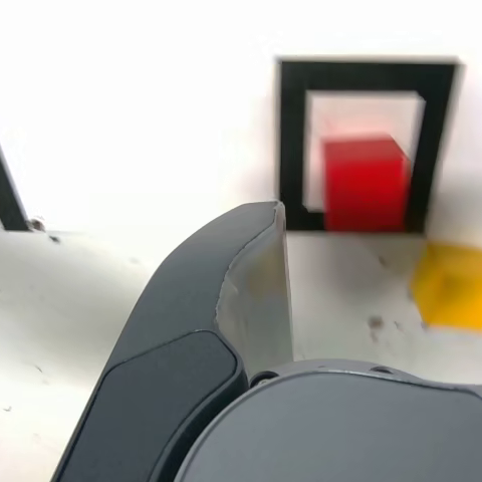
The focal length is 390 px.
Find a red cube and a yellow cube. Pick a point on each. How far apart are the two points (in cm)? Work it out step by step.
Red cube: at (368, 171), depth: about 19.4 cm
Yellow cube: at (459, 286), depth: about 23.0 cm
Gap across the image: about 8.7 cm
Depth gap = 23.0 - 19.4 = 3.6 cm
Straight-line distance = sqrt(gap across the image^2 + depth gap^2) = sqrt(8.7^2 + 3.6^2) = 9.4 cm
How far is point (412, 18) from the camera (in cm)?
19.4
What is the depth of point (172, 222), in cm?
25.9
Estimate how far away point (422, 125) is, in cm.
22.1
